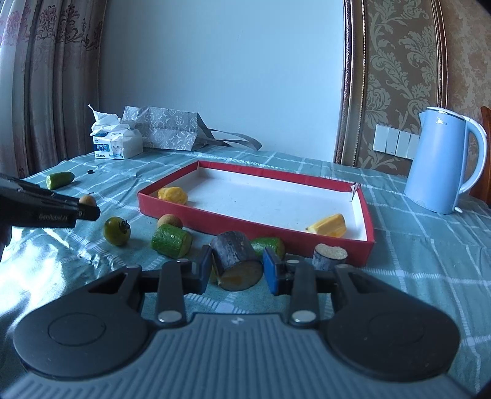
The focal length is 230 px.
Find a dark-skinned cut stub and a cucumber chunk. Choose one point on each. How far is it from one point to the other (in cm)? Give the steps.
Dark-skinned cut stub: pixel (236, 265), depth ≈ 12.6 cm
Cucumber chunk: pixel (170, 240), depth ≈ 22.7 cm
Difference across the image ≈ 6.9 cm
Depth difference = 22.7 − 12.6 = 10.1 cm
Distance = √(difference across the image² + depth difference²) = √(6.9² + 10.1²) = 12.2 cm
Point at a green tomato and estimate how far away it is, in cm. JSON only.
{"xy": [117, 231], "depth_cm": 23.8}
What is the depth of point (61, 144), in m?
0.867
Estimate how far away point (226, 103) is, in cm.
86.6
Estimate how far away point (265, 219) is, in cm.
32.2
